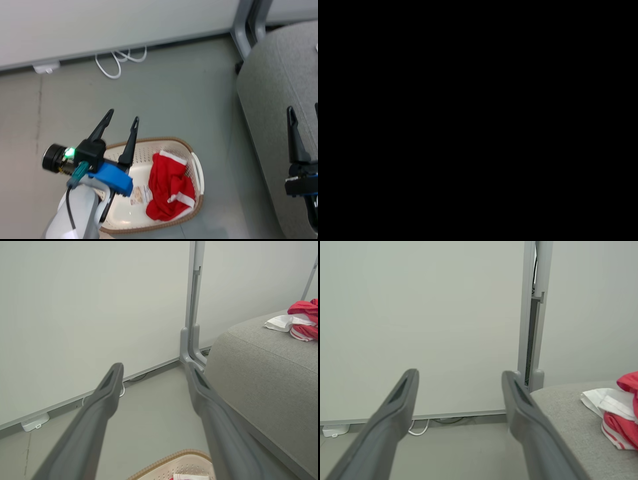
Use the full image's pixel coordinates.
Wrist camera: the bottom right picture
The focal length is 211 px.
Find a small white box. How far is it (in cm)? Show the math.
Pixel: (335, 430)
Edge pixels: (322, 432), (348, 430)
Apparent size = √((348 - 322)² + (432 - 430)²) = 26 px
Physical size ≈ 9.8 cm
Distance = focal length × physical size / apparent size = 211 × 9.8 / 26 = 79.5 cm
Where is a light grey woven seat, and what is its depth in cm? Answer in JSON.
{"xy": [619, 479], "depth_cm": 23.2}
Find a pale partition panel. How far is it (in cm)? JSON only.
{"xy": [382, 319], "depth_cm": 64.2}
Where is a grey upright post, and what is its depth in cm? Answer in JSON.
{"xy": [527, 298], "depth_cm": 63.0}
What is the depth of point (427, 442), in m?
0.782
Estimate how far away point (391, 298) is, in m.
0.618
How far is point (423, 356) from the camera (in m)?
0.699
